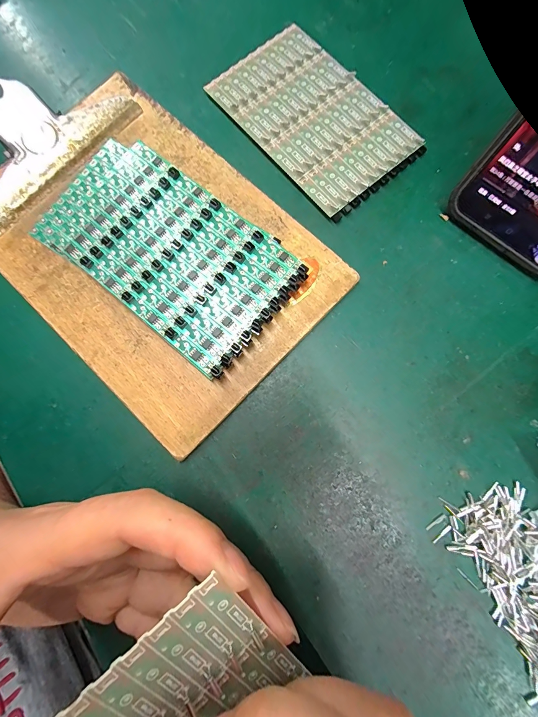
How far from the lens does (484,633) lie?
0.15 metres

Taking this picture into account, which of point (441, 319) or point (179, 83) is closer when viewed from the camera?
point (441, 319)

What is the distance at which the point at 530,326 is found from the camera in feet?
0.57

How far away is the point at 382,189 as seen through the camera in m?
0.19

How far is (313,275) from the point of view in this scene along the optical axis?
0.588 ft

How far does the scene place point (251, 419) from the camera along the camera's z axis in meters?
0.17

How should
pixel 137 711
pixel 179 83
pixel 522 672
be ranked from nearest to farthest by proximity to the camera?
1. pixel 137 711
2. pixel 522 672
3. pixel 179 83

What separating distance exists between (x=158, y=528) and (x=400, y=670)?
0.15 meters

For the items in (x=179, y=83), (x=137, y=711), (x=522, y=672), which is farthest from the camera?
(x=179, y=83)

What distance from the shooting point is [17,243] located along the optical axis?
0.613ft

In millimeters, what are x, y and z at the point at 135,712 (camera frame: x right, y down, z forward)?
(-37, 98, 85)

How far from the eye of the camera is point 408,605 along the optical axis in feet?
0.50

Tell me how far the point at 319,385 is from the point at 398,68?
22.8 cm

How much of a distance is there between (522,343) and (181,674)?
21.4 centimetres

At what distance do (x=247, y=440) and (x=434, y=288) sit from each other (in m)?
0.14

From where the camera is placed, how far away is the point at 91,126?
0.632 feet

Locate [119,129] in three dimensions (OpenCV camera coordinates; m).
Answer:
(-0.097, -0.148, 0.198)

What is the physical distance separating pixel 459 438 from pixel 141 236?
0.683ft

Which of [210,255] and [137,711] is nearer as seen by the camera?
[137,711]

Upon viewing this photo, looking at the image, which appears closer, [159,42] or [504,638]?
[504,638]

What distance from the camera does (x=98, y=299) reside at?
0.18m

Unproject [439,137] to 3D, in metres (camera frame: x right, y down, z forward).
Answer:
(0.112, -0.144, 0.201)

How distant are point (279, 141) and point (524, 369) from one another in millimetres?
200
